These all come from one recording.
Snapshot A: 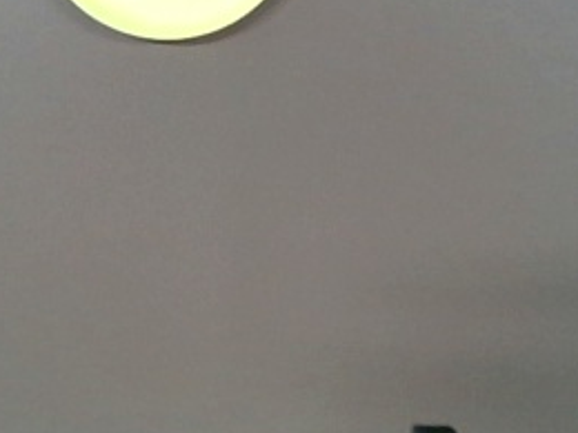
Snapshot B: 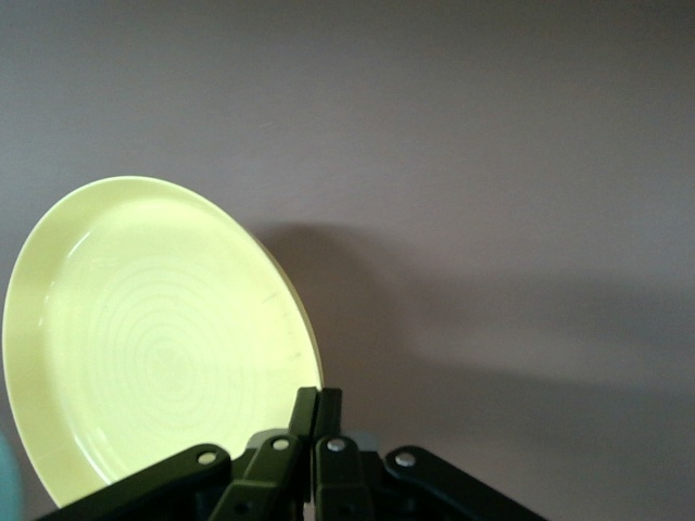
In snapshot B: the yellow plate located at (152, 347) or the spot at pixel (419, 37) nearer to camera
the yellow plate located at (152, 347)
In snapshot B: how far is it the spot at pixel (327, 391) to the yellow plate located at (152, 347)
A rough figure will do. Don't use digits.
eleven centimetres
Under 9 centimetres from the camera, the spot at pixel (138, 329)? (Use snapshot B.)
no
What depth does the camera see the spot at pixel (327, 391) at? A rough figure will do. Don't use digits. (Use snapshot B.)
fifteen centimetres
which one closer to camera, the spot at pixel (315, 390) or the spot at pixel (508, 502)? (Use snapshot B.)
the spot at pixel (508, 502)
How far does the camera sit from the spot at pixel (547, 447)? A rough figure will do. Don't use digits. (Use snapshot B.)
twenty-five centimetres
